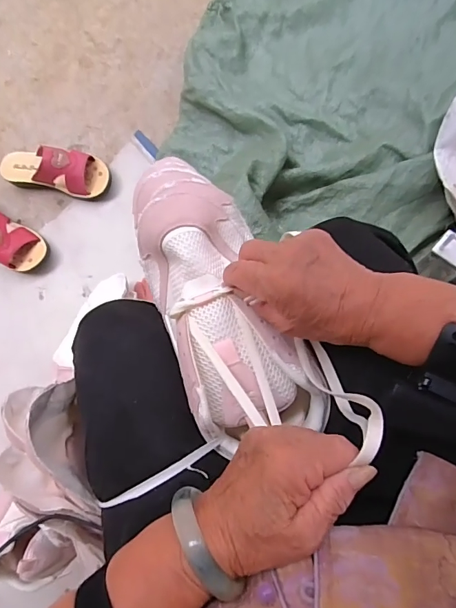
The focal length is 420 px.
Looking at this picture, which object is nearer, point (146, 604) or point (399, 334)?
point (146, 604)

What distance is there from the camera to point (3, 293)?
0.823 m

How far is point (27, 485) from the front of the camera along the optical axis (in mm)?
457

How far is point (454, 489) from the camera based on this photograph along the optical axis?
295mm

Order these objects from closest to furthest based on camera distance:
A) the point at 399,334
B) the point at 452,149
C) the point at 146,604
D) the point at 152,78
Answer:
the point at 146,604, the point at 399,334, the point at 452,149, the point at 152,78

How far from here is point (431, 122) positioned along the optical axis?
0.729 meters

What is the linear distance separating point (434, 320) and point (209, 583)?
194 mm

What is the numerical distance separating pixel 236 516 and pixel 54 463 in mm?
267

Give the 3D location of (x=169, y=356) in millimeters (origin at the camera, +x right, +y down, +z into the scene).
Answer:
(-50, 45, 354)

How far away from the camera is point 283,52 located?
833 millimetres

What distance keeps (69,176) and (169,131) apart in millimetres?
210

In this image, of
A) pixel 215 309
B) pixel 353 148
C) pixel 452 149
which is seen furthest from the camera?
pixel 353 148

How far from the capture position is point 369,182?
2.380ft

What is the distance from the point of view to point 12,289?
2.695ft

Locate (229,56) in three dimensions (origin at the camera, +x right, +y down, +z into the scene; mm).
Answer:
(1, -462, 817)

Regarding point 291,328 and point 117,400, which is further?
point 117,400

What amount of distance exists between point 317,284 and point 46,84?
34.59 inches

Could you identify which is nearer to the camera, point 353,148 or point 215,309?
point 215,309

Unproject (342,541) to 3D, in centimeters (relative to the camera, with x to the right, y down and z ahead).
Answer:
(6.5, 13.6, 23.2)

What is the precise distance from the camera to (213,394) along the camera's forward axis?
329mm

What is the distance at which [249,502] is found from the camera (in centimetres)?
21.9

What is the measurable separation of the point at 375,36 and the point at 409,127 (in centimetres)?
19.7

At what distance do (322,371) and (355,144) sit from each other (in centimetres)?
58.0
